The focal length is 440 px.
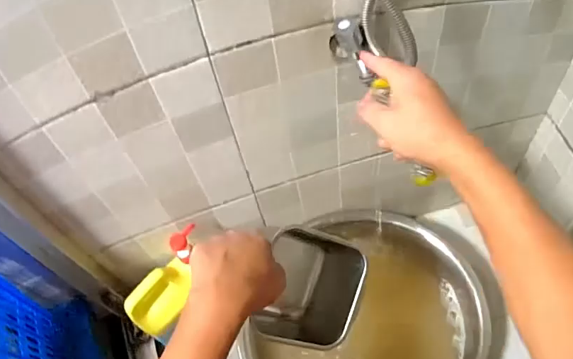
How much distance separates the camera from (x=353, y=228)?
857 millimetres

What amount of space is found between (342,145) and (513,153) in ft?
1.357

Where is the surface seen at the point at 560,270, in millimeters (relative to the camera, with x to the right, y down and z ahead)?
(199, 60, 268)

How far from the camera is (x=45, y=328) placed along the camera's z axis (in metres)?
0.647

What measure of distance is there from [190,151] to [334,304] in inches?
11.88

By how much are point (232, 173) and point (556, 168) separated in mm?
645

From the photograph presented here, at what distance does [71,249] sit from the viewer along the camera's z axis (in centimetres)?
67.1

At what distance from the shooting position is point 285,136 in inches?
25.29

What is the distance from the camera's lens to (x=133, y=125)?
0.533 m

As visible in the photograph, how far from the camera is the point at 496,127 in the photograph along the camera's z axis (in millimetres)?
765

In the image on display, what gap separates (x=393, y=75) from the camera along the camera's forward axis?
393 millimetres

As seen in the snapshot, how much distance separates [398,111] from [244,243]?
19.8cm

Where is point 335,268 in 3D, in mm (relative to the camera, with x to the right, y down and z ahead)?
(69, 126, 609)

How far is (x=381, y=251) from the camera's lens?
0.841 metres

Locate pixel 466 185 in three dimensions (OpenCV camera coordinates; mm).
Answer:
(146, 2, 335)

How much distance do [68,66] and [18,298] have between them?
42.3 cm

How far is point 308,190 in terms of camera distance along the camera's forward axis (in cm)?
76.7
